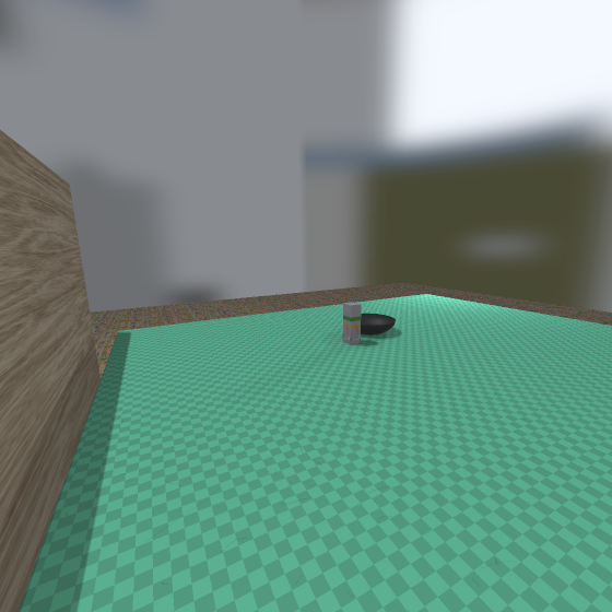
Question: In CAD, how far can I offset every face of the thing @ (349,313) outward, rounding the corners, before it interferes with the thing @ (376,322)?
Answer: Approx. 18mm

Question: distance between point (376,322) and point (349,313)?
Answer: Approx. 144mm

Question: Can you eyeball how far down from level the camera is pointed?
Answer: Approx. 11°

